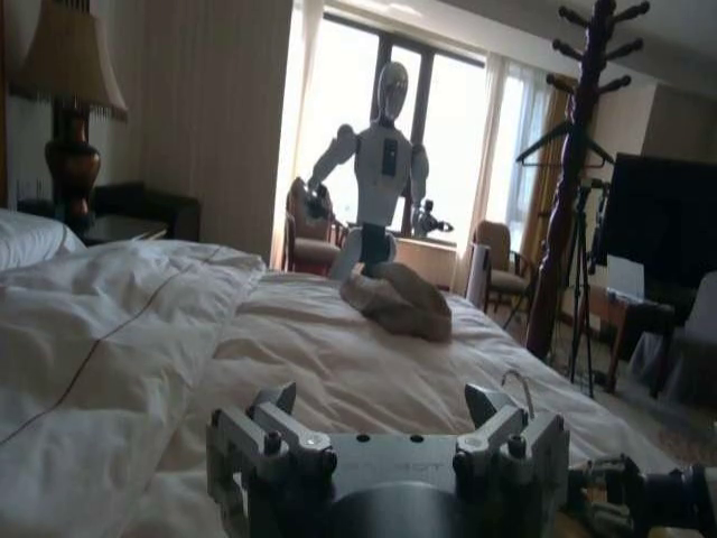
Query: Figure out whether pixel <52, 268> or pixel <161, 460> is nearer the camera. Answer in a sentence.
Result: Pixel <161, 460> is the nearer one.
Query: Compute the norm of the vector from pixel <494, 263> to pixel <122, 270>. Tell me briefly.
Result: 409.9 centimeters
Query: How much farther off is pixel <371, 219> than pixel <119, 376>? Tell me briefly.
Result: 132.4 centimeters farther.
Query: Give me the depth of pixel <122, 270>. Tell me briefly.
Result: Somewhere near 95.8 centimeters.
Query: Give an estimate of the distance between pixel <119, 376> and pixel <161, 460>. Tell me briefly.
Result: Roughly 13.5 centimeters in a straight line.
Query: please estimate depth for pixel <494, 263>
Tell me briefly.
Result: 440.0 centimeters or so.
